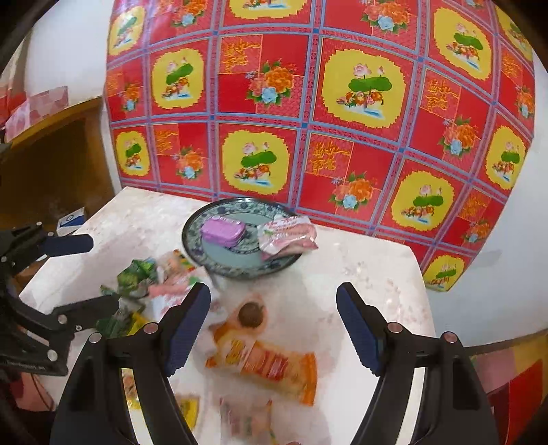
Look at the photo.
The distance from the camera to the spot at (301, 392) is 5.5 inches.
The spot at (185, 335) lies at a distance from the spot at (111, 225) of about 13.4 inches.
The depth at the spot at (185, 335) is 3.0 inches.
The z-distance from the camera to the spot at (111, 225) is 11.6 inches.
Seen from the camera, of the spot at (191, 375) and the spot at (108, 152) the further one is the spot at (108, 152).
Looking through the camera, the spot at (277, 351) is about 6.3 inches away.
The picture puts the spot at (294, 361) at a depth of 6.1 inches.
